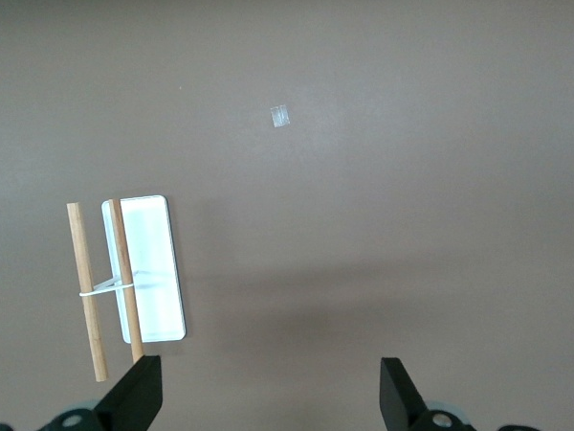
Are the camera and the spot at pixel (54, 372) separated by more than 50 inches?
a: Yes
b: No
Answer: b: No
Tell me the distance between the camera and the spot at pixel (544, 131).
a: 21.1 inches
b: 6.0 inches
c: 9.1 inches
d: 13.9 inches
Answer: a: 21.1 inches
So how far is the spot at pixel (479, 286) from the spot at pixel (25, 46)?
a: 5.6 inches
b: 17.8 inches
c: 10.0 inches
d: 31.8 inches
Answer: d: 31.8 inches
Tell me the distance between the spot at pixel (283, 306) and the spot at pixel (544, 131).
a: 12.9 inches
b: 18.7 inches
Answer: b: 18.7 inches
